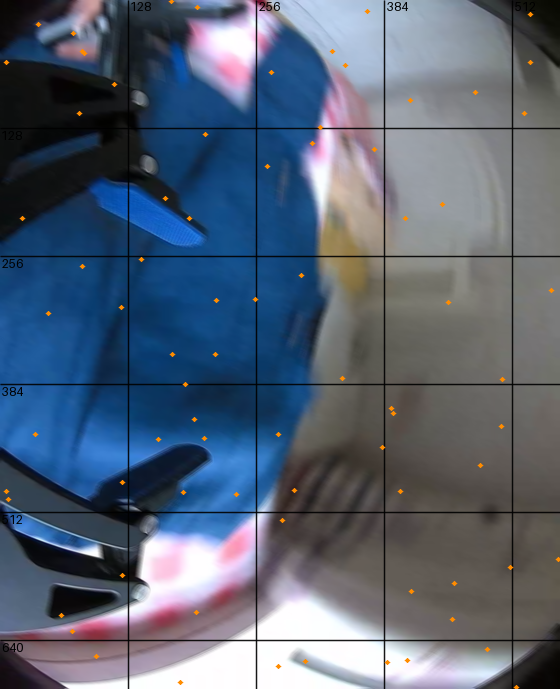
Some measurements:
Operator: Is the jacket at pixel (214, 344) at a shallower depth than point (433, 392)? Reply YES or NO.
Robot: YES.
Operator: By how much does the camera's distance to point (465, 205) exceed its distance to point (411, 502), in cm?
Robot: 25.1 centimeters.
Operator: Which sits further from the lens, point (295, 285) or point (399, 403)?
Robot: Point (399, 403).
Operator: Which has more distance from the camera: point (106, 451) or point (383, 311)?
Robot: Point (383, 311).
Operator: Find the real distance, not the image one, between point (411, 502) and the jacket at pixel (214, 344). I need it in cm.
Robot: 69.2 centimeters.
